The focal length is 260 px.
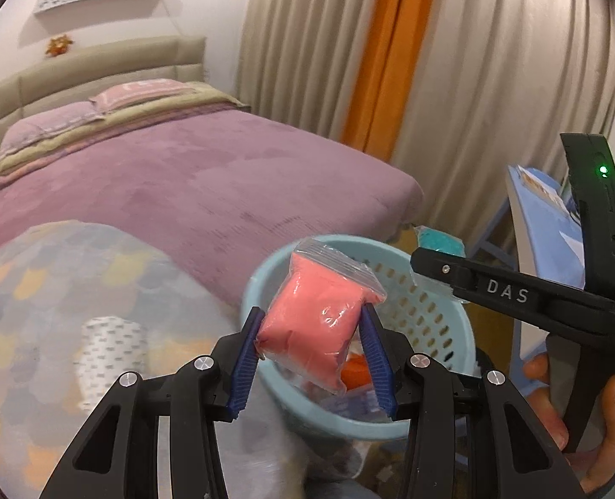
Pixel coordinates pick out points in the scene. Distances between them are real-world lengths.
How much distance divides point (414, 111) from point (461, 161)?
43.8 centimetres

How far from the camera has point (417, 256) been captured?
6.64 inches

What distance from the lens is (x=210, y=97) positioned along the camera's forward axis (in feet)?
4.846

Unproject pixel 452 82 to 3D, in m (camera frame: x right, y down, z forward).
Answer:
(0.860, -1.009, 1.167)

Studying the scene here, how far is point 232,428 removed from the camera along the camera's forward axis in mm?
150

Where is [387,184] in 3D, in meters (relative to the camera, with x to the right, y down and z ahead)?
(0.315, -0.260, 0.992)

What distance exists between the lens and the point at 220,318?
0.716ft

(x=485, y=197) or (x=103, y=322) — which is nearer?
(x=103, y=322)

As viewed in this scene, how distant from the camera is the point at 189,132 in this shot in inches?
44.94

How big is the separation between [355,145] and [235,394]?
6.277 feet

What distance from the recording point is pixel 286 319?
0.337 ft

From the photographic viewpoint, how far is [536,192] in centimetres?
79.6

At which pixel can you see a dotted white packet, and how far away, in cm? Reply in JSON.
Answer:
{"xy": [111, 349], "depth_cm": 15.3}

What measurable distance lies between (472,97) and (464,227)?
868mm

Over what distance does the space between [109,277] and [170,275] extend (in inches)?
2.81

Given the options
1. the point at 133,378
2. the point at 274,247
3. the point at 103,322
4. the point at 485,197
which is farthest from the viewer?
the point at 485,197

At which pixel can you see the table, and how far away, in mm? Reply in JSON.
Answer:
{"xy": [113, 264], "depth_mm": 228}

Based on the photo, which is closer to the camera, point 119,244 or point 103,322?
point 103,322

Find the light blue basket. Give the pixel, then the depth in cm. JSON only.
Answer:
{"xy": [450, 336], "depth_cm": 28.3}

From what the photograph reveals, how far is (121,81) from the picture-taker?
4.082ft
